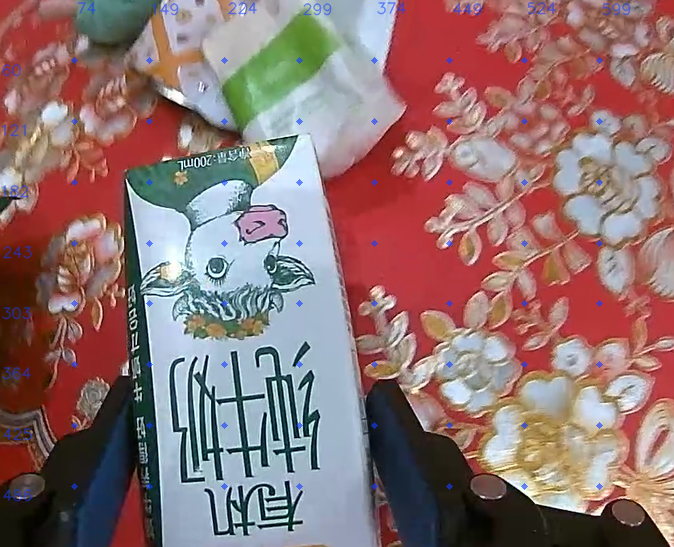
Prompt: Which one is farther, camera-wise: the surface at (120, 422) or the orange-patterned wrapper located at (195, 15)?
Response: orange-patterned wrapper located at (195, 15)

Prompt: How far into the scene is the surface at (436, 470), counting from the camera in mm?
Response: 81

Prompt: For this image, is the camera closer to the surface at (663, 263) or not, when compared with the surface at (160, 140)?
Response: Yes.

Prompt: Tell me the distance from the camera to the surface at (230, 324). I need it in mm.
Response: 94

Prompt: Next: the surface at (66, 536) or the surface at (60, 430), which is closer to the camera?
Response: surface at (66, 536)

